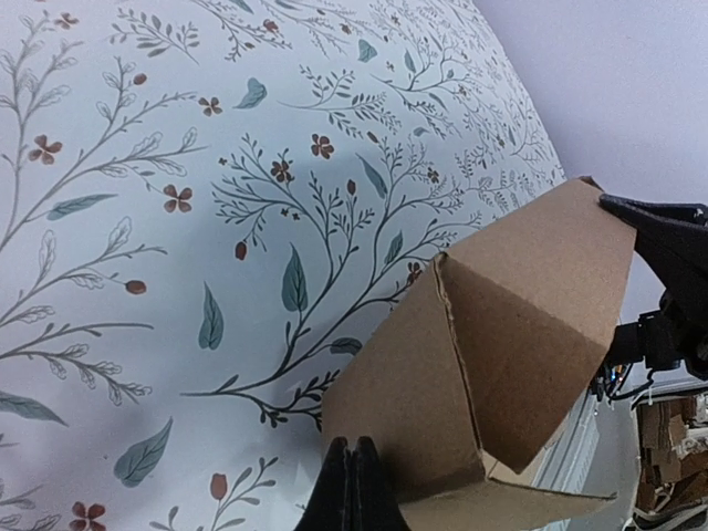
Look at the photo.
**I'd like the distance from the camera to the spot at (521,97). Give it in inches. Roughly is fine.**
21 in

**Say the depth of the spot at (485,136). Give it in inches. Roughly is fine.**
15 in

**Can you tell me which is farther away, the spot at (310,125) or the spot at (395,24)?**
the spot at (395,24)

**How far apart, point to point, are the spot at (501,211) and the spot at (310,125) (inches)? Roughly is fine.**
9 in

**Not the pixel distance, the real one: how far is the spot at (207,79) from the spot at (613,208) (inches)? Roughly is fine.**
9 in

